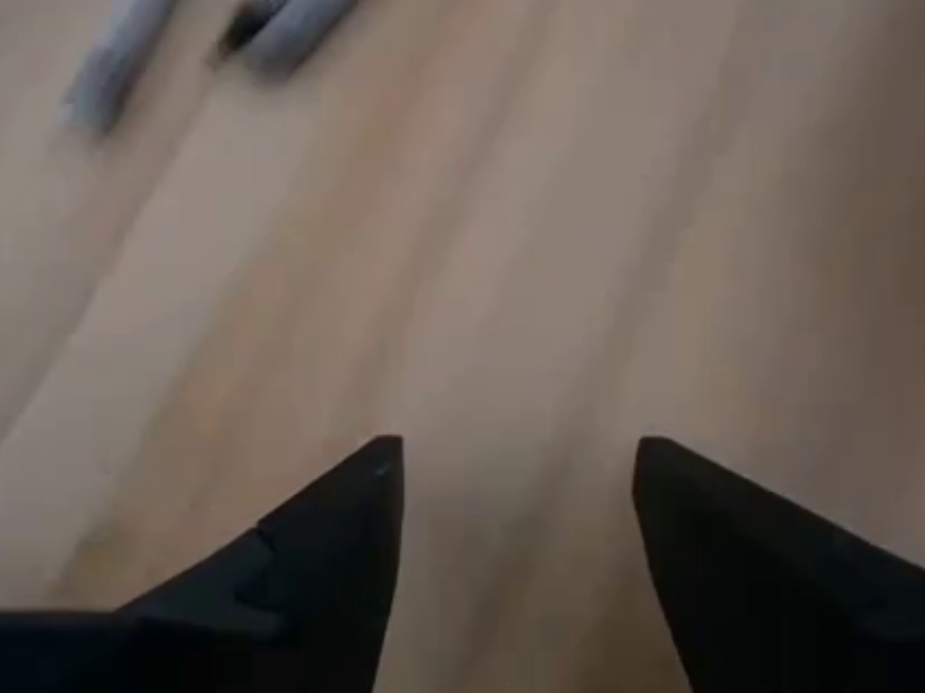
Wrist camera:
Only counting the approach direction, the grey crayon at [118, 58] is forward of the fingertip plane by 54 mm.
To reach the grey crayon at [118, 58], the hand has to go left.
